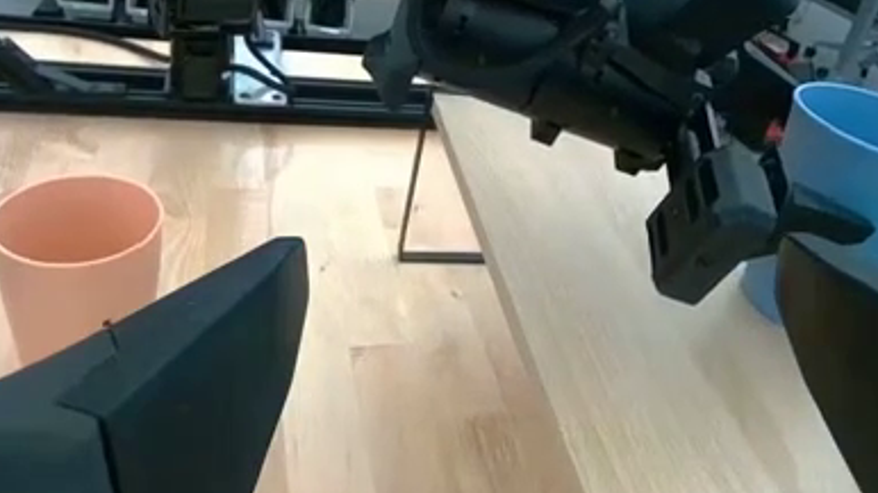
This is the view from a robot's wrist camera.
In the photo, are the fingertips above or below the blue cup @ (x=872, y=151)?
below
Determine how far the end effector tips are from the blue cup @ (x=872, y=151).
249 millimetres
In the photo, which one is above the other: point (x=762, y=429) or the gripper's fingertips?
the gripper's fingertips
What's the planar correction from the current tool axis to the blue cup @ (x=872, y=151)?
right: 156 millimetres, down: 55 millimetres
